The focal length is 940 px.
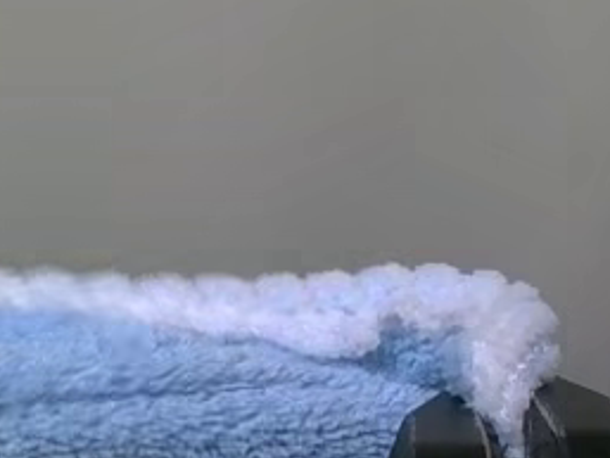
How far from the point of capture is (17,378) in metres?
0.100

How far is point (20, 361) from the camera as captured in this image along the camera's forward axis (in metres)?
0.102

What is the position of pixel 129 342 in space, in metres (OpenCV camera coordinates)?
(-0.019, 0.013, 0.105)

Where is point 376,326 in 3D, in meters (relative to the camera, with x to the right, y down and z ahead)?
(0.007, 0.010, 0.097)

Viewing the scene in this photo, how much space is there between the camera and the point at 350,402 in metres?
0.098

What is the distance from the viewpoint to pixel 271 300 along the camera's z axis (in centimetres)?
10.8

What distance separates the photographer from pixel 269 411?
0.099 metres

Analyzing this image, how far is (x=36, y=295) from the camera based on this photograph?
0.372ft

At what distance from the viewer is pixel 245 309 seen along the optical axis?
0.107 m

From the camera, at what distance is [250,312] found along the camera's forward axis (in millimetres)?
107

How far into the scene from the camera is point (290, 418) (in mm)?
99
